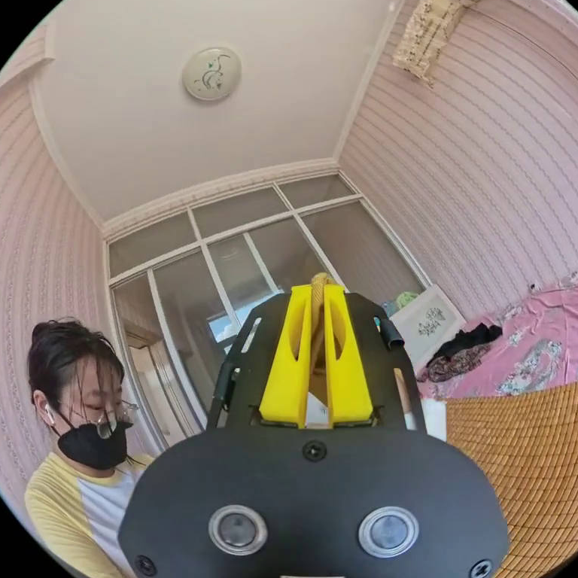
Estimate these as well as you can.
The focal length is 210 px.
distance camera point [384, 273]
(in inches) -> about 75.9 in
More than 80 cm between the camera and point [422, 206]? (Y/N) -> Y
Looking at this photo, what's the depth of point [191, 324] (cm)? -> about 157.7 cm
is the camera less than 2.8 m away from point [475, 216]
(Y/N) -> Y
